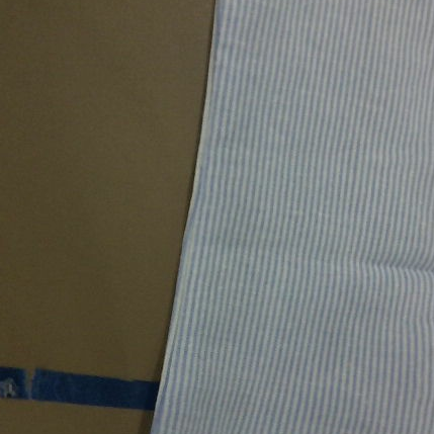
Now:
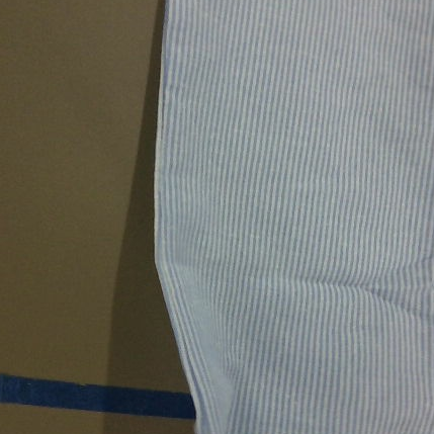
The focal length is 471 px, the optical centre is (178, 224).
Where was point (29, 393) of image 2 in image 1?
[70, 390]
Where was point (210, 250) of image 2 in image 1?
[273, 229]
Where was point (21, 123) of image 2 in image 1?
[58, 81]
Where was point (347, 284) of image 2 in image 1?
[424, 269]
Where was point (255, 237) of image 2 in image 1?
[323, 215]
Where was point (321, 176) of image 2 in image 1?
[398, 145]
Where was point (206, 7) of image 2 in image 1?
out of view
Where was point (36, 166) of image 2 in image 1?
[76, 131]
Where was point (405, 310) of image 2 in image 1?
out of view
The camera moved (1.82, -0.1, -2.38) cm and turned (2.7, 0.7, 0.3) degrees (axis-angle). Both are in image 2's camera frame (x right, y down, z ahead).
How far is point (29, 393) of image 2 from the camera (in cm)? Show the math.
In image 1: (70, 390)
Lens distortion: small
Corrected for the turn = (70, 390) rotated by (-2.7, -0.7, -0.3) degrees = (63, 417)
Shift in x = 63 - 29 = 34 px
Pixels from centre = 63 - 178 = -115 px
Depth = (focal length * move right - pixels from centre * move ahead) / shift = (471 * 1.82 - (-115) * (-2.38)) / 34 = (857.22 - 273.7) / 34 = 583.52 / 34 = 17.2 cm
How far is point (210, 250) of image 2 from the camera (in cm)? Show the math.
In image 1: (273, 229)
Lens distortion: small
Corrected for the turn = (273, 229) rotated by (-2.7, -0.7, -0.3) degrees = (267, 251)
Shift in x = 267 - 210 = 57 px
Pixels from centre = 267 - 178 = 89 px
Depth = (focal length * move right - pixels from centre * move ahead) / shift = (471 * 1.82 - 89 * (-2.38)) / 57 = (857.22 - (-211.82)) / 57 = 1069.04 / 57 = 18.8 cm
